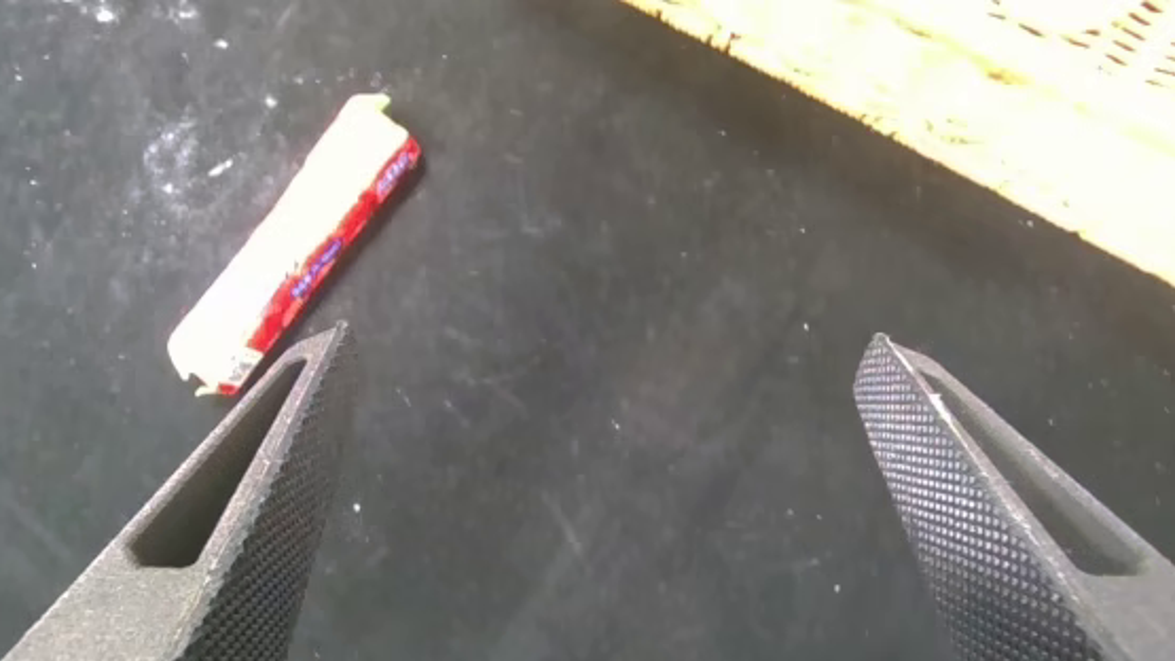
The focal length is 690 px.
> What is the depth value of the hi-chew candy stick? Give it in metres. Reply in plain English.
0.265 m or so.
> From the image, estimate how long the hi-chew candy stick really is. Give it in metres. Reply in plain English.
0.128 m or so.
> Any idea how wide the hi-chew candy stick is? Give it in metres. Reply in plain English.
About 0.031 m, judging by the image.
